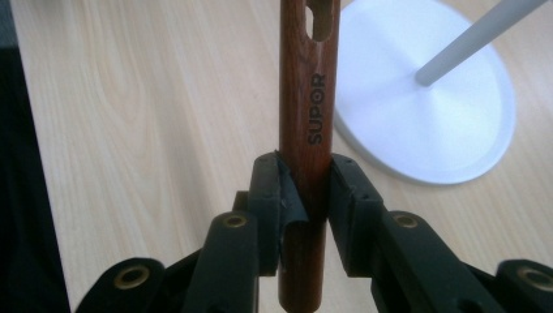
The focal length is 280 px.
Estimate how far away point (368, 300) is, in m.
0.223
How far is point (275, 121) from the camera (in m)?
0.247
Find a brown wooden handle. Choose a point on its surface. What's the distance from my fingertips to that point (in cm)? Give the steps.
Where the fingertips would meet: pixel (298, 172), depth ≈ 11.2 cm
Brown wooden handle: pixel (308, 52), depth ≈ 8.4 cm
Forward = object depth - fingertip depth = 8.4 - 11.2 = -2.8 cm
Right of the fingertips ≈ 0.1 cm
Down from the fingertips ≈ -3.7 cm
Distance = sqrt(forward^2 + right^2 + down^2) = sqrt((-2.8)^2 + 0.1^2 + (-3.7)^2) = 4.6 cm
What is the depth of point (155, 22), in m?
0.248
